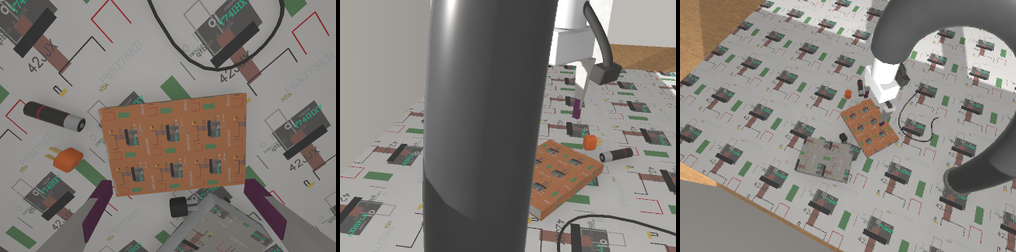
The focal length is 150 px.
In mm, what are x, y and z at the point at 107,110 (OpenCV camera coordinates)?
(-79, -19, 192)

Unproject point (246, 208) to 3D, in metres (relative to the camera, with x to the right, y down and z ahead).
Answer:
(0.134, 0.141, 0.253)

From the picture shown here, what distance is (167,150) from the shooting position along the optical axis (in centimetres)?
20.5

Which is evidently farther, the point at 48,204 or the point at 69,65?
the point at 48,204

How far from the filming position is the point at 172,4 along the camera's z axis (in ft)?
0.603

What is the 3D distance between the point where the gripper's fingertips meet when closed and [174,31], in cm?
18.5

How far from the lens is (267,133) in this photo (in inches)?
8.78

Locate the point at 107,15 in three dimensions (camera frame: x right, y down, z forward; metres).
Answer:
(-0.076, -0.139, 0.186)

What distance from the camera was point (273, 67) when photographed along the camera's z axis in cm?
20.2

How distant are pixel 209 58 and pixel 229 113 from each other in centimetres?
8.0

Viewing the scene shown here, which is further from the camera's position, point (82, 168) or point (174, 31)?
point (82, 168)

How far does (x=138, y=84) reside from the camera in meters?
0.205

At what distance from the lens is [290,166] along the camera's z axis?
0.236m

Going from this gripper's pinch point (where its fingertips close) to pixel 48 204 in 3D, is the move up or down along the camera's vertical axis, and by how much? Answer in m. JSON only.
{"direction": "down", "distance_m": 0.084}

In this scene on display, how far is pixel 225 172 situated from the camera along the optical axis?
0.214 metres

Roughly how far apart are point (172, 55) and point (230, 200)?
0.247 metres

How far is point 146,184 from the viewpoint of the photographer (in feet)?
0.711

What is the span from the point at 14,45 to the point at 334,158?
0.489 meters

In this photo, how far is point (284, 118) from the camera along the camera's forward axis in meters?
0.218

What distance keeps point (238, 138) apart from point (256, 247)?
0.597ft

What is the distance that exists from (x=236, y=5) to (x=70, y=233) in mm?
265

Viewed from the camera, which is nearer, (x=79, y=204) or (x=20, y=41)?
(x=20, y=41)

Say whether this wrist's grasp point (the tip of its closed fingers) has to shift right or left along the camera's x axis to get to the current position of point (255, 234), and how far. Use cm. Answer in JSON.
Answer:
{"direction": "right", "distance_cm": 12.5}

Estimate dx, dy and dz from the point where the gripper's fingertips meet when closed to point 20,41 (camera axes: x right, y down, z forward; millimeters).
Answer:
(-199, -156, 78)

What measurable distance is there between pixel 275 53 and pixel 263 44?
0.022m
